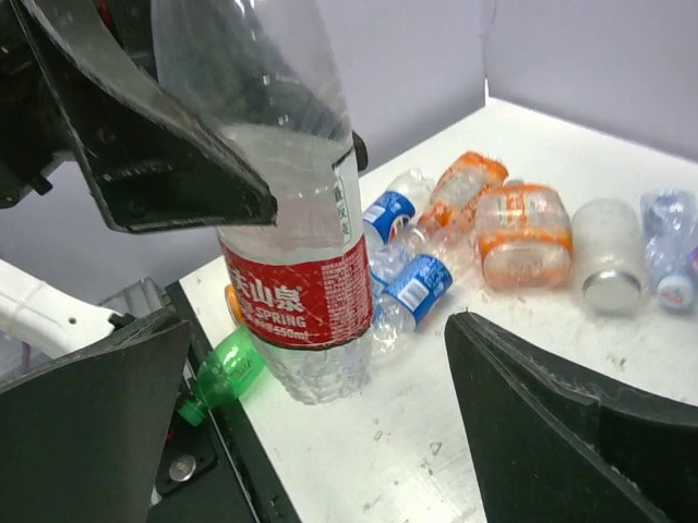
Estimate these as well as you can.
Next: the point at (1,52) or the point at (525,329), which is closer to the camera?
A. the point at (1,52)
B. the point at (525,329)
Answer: A
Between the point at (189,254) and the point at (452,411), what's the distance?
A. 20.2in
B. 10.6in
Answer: A
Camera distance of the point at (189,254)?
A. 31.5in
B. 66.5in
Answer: A
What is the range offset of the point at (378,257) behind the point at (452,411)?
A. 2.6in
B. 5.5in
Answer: B
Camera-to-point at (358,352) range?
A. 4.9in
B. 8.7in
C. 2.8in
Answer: B
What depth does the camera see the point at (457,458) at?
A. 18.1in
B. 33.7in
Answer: A
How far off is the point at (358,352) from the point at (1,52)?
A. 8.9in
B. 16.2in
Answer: A
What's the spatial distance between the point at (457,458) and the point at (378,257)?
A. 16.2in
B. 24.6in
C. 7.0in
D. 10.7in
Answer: D
